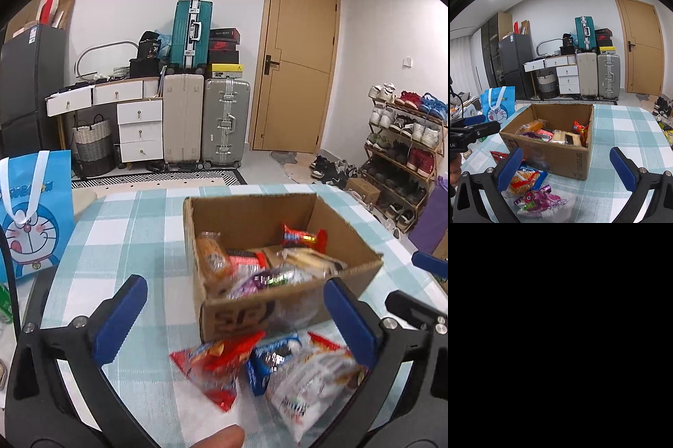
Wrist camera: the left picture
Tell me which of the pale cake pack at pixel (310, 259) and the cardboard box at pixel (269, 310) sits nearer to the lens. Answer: The cardboard box, I think.
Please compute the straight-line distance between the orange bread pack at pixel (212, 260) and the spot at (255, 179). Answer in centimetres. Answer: Best guess: 191.6 centimetres.
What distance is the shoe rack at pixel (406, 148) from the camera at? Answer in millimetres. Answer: The shoe rack at pixel (406, 148) sits about 1331 millimetres away.
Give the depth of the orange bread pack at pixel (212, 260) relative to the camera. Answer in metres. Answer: I'd estimate 0.274 metres.
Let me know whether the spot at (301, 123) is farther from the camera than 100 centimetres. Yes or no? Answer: yes
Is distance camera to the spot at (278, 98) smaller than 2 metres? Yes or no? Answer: no
